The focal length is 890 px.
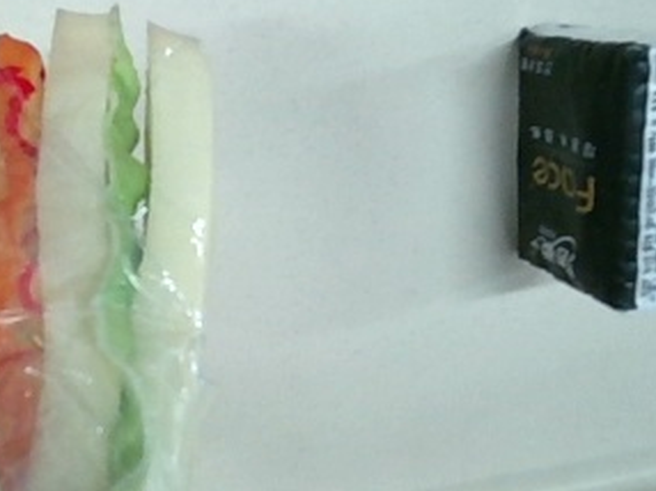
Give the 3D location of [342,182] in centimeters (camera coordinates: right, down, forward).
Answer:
(0.4, -2.0, 27.8)

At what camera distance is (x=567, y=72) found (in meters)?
0.261

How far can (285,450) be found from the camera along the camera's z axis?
298 mm

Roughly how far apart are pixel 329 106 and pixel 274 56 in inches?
0.92

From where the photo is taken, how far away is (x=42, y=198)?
0.403 feet

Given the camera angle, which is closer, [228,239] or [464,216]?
[228,239]

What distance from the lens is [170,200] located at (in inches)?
5.15

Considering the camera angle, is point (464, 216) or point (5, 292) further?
point (464, 216)

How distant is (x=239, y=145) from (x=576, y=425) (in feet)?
0.531

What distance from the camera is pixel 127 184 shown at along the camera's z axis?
130 millimetres

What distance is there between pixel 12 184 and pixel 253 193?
148 millimetres

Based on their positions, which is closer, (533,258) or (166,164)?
(166,164)

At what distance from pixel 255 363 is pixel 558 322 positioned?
107 millimetres

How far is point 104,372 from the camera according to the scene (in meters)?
0.115

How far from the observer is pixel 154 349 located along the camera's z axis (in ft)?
0.395

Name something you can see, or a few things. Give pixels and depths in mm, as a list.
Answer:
- sandwich (58, 372): 113 mm

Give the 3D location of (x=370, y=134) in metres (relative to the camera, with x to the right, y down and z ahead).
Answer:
(0.012, -0.034, 0.277)

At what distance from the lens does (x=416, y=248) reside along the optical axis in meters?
0.293
